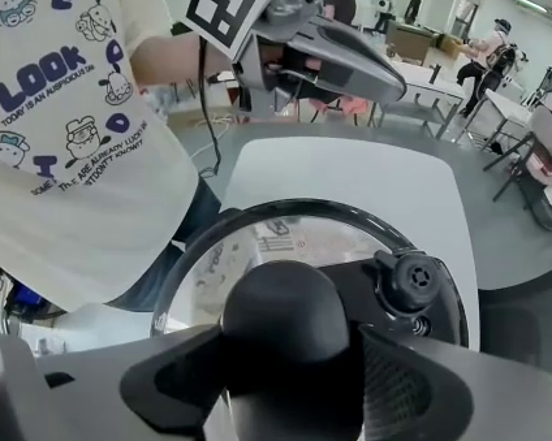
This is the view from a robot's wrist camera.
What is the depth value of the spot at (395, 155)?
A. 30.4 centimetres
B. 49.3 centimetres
B

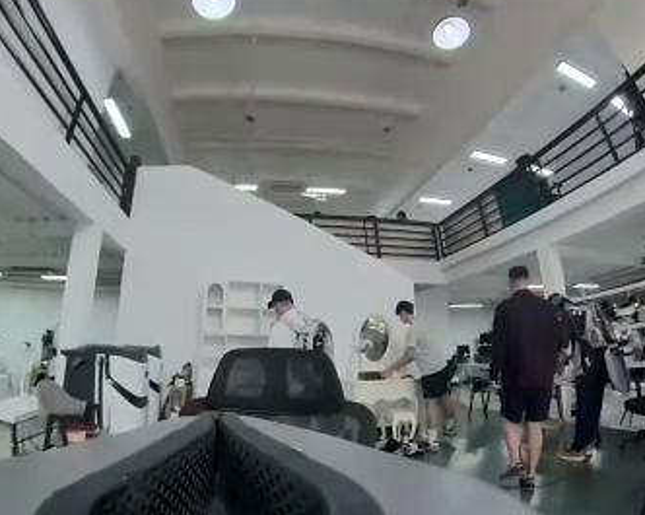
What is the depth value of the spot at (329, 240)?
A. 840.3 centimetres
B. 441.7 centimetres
B

